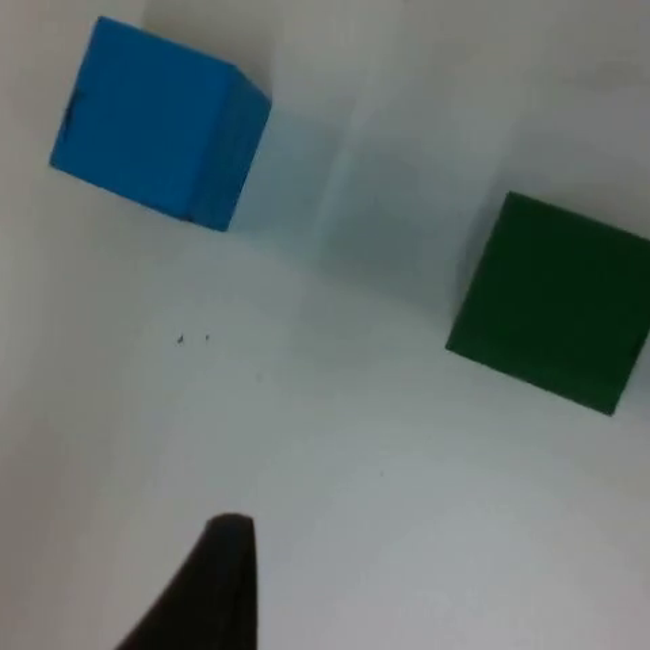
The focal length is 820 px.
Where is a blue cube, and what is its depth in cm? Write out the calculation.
Pixel: (159, 122)
Opposite edges: (72, 92), (253, 157)
Size in pixels = sqrt((253 - 72)^2 + (157 - 92)^2) = 192 px
Actual size ≈ 6.5 cm
Depth = focal length * actual size / size in pixels = 820 * 6.5 / 192 = 27.8 cm
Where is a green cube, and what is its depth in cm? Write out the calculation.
Pixel: (565, 301)
Opposite edges: (476, 265), (648, 335)
Size in pixels = sqrt((648 - 476)^2 + (335 - 265)^2) = 186 px
Actual size ≈ 5.0 cm
Depth = focal length * actual size / size in pixels = 820 * 5.0 / 186 = 22.0 cm
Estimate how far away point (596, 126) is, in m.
0.27
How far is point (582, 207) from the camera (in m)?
0.28
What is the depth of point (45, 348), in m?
0.32
